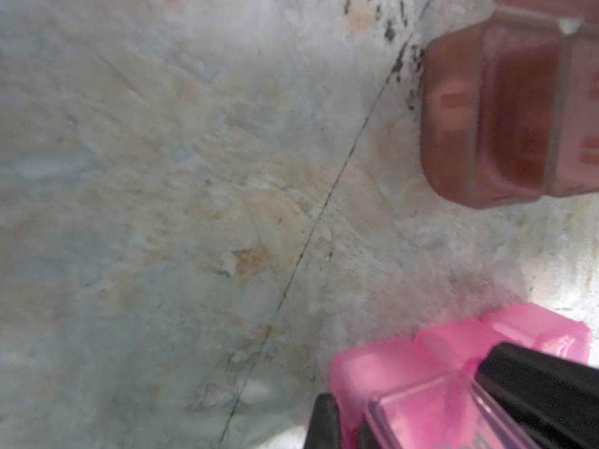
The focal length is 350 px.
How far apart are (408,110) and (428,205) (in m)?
0.027

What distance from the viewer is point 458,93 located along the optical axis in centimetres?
7.6

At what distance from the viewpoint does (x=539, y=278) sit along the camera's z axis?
0.123 meters

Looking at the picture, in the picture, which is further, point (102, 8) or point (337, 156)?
point (337, 156)

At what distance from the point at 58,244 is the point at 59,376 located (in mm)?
27

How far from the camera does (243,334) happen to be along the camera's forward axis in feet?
0.300

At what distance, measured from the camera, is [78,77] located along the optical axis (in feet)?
0.225

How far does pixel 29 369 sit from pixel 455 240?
110mm

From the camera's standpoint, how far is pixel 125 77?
2.78 inches

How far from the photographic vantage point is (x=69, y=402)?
0.084 metres

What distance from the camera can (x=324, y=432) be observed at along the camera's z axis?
0.079m

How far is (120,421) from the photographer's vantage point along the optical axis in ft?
0.289

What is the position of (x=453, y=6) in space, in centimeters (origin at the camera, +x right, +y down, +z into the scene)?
(4.1, -5.4, 8.5)

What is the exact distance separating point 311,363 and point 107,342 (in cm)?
5.0

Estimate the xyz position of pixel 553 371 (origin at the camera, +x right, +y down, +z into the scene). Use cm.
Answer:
(6.3, 3.4, 7.9)

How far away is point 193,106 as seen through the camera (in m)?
0.075

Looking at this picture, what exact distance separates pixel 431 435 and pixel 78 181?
9.2 cm

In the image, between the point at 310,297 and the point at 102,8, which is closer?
the point at 102,8

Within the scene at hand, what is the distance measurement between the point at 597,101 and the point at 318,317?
0.093 meters

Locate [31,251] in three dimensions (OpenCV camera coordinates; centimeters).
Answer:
(-5.1, 0.5, 7.4)
